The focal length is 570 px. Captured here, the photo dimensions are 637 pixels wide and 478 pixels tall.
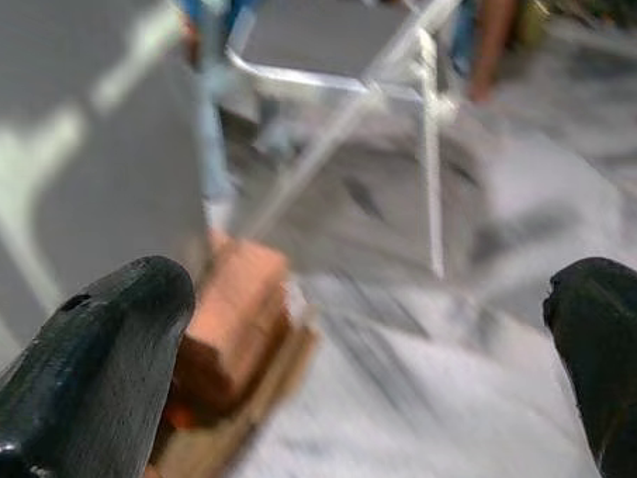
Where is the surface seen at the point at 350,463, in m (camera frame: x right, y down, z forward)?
(0.050, 0.350, 0.882)

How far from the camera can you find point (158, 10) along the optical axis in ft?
1.921

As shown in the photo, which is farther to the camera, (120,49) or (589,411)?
(120,49)

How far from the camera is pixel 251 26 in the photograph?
1.032m

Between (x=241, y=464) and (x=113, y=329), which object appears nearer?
(x=113, y=329)

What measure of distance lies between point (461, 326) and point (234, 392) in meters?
0.458

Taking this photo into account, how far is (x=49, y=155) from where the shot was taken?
1.542 ft

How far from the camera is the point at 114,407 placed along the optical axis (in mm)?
73

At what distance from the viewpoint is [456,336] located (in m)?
1.061

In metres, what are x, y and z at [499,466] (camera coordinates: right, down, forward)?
(0.286, 0.358, 0.885)

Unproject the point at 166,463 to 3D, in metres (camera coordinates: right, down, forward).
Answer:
(-0.226, 0.333, 0.841)

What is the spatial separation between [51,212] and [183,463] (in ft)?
1.662

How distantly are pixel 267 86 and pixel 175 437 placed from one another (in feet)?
1.877

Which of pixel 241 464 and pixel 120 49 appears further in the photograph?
pixel 241 464

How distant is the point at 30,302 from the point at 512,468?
0.745 metres

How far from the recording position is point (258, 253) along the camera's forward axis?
0.915 m

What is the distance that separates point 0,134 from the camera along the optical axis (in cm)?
41.5

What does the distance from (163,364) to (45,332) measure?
2.7 centimetres

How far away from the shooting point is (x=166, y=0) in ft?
1.959

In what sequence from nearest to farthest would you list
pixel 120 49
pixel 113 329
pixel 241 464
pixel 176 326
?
pixel 113 329
pixel 176 326
pixel 120 49
pixel 241 464

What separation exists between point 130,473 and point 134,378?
0.55 inches

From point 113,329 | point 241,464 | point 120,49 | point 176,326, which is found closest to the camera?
point 113,329

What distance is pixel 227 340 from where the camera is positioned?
80.7 centimetres
